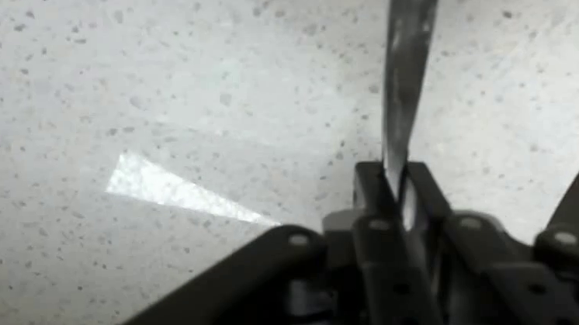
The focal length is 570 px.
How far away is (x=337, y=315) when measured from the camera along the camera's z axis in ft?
0.413

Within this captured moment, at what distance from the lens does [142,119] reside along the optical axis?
19.7cm

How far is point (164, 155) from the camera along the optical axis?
20.6 centimetres

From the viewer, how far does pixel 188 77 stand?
187 millimetres

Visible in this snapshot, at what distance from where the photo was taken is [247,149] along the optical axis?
20.4 cm

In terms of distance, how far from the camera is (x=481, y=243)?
123mm

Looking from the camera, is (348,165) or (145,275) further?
(145,275)

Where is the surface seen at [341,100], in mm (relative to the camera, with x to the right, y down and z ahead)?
(17, -21, 191)

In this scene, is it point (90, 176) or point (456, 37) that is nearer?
point (456, 37)

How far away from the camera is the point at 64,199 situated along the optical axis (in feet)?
0.719

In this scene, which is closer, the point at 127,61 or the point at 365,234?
the point at 365,234

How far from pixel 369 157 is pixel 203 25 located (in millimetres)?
75

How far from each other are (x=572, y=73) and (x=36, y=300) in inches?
9.22

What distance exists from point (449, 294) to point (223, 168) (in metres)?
0.104

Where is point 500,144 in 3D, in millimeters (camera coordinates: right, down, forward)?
(74, -6, 202)

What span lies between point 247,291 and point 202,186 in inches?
4.47

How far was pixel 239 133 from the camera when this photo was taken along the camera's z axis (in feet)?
0.656

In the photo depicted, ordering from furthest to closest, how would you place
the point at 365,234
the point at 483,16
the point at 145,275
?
the point at 145,275
the point at 483,16
the point at 365,234

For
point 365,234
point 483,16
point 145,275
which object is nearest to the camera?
point 365,234

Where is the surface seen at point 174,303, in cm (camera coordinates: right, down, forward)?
(-2.0, 2.5, 10.2)

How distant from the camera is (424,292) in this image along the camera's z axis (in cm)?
9.8

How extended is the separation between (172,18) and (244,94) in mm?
34
